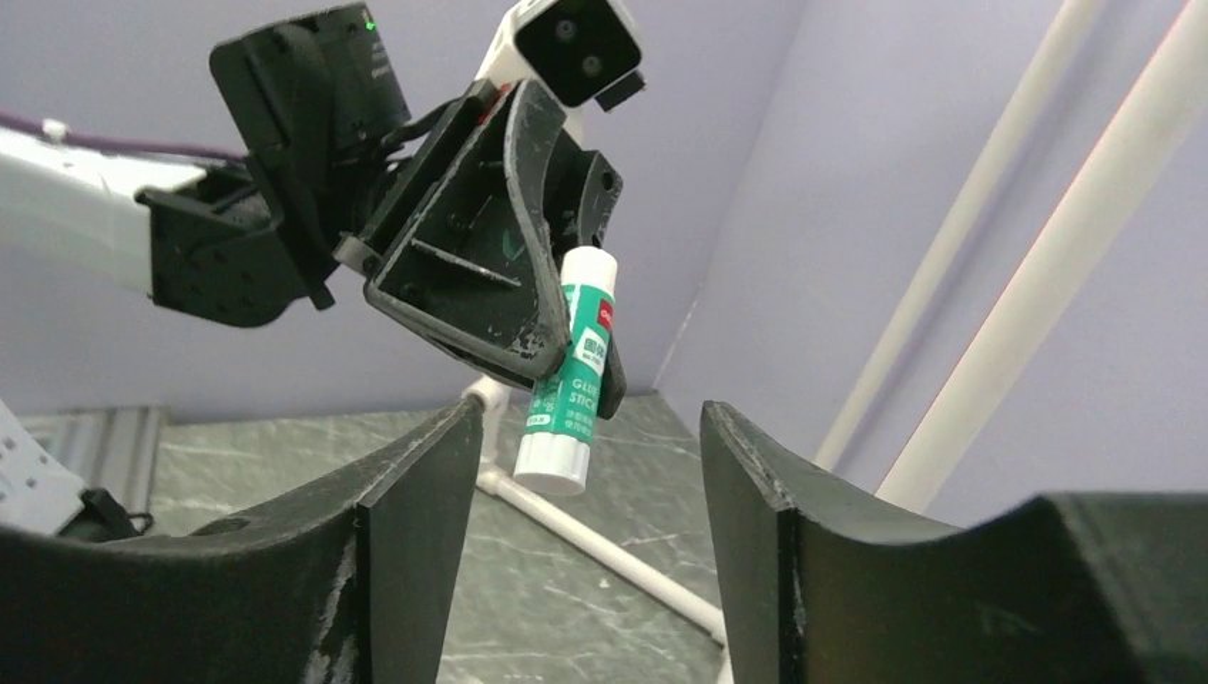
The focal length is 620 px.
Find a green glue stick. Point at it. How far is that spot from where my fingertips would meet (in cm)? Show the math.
Where the fingertips would meet: pixel (591, 417), depth ≈ 14.9 cm
Green glue stick: pixel (560, 428), depth ≈ 16.7 cm
Ahead = object depth − fingertip depth = 16.7 − 14.9 = 1.8 cm
Right of the fingertips ≈ -0.9 cm
Down from the fingertips ≈ 0.5 cm
Straight-line distance = √(ahead² + right² + down²) = √(1.8² + (-0.9)² + 0.5²) = 2.1 cm
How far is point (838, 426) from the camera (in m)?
0.739
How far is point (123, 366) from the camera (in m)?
0.678
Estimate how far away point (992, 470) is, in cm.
61.2
